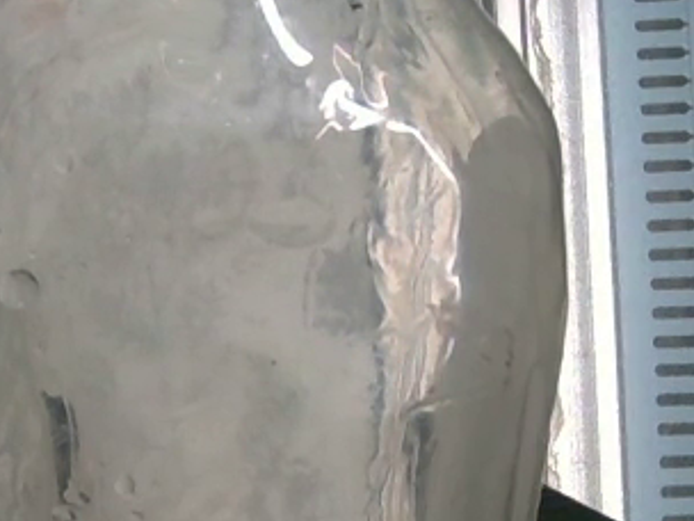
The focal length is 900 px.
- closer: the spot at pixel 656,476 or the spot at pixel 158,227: the spot at pixel 158,227
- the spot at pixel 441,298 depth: 7.2 cm
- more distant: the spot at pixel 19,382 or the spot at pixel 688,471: the spot at pixel 688,471
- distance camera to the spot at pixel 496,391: 7.7 cm
